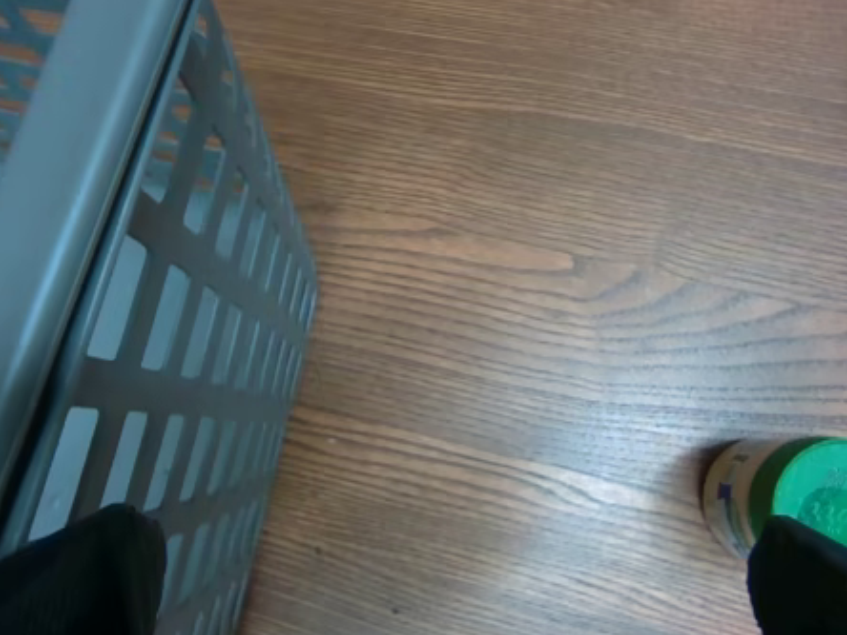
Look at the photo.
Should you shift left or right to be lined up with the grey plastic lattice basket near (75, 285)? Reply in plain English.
Horizontally, the grey plastic lattice basket near (75, 285) is offset from the gripper to the left.
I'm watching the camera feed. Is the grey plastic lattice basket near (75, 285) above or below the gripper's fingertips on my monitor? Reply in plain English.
In the image, the grey plastic lattice basket near (75, 285) is above the gripper's fingertips.
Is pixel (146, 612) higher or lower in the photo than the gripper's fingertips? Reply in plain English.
In the photo, pixel (146, 612) appears lower than the gripper's fingertips.
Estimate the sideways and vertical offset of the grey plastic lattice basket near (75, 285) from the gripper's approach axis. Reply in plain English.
To line the gripper up with the grey plastic lattice basket near (75, 285) in its own frame, it should move 5.0 cm to the left and 4.0 cm up.
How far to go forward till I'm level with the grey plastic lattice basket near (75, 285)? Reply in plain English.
The axial distance from the jaws to the grey plastic lattice basket near (75, 285) is 0.7 cm.
